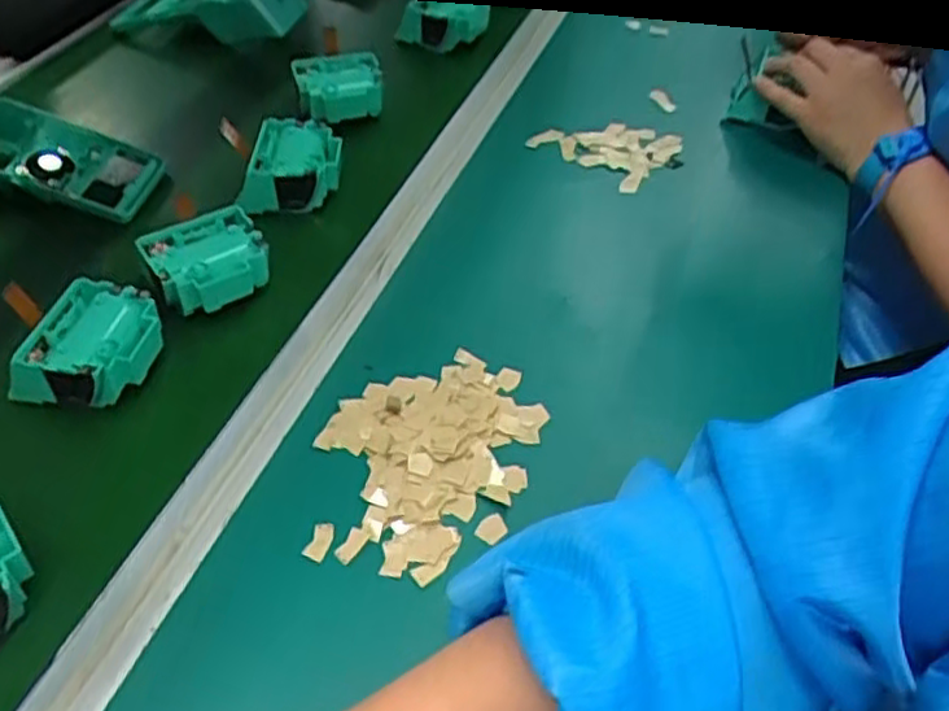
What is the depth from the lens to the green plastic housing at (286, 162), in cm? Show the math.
Opposite edges: (246, 167), (341, 167)
True size parallel to the image plane: about 6.9 cm
Apparent size = 341 - 246 = 95 px
Focal length: about 830 px
Depth = focal length * true size / apparent size = 830 * 6.9 / 95 = 60.3 cm
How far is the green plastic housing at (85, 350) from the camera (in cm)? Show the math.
Opposite edges: (16, 349), (162, 349)
True size parallel to the image plane: about 8.7 cm
Apparent size = 162 - 16 = 146 px
Depth = focal length * true size / apparent size = 830 * 8.7 / 146 = 49.5 cm
